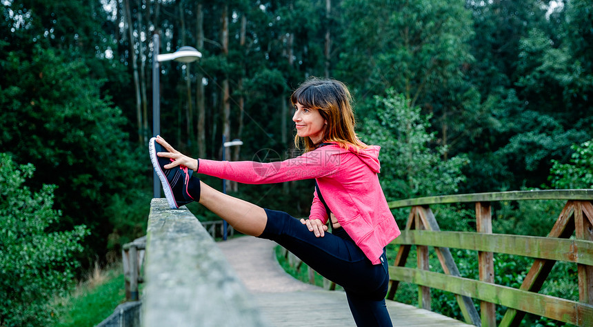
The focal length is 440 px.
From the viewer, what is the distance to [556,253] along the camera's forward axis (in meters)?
2.51

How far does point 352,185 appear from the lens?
6.38 feet

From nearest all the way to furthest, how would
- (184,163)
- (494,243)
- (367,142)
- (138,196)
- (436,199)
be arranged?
1. (184,163)
2. (494,243)
3. (436,199)
4. (367,142)
5. (138,196)

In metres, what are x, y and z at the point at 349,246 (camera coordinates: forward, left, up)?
(1.91, -0.23, -0.36)

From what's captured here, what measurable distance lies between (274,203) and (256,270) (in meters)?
14.0

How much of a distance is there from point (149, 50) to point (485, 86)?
65.3 ft

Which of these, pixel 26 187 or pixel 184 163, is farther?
pixel 26 187

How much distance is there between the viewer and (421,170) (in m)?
13.4

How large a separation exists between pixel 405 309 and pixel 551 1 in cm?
2382

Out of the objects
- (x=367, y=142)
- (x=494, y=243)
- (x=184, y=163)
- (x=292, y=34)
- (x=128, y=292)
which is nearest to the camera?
(x=184, y=163)

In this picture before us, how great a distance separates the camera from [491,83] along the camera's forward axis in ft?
70.4

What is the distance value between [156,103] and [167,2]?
899 inches

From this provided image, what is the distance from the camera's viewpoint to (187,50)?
301 inches

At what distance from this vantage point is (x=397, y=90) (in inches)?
722

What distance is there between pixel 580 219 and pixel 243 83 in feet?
70.5

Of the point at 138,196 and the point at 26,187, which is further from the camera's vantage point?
the point at 138,196

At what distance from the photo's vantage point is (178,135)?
28.6 metres

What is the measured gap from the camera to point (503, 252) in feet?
9.45

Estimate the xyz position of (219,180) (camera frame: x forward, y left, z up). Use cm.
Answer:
(2519, 436, -96)

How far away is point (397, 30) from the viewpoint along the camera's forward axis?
1847 cm

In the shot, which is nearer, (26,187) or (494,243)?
(494,243)

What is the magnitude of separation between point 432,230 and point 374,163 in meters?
1.93

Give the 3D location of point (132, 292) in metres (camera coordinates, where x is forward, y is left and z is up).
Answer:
(6.87, 2.53, -1.99)
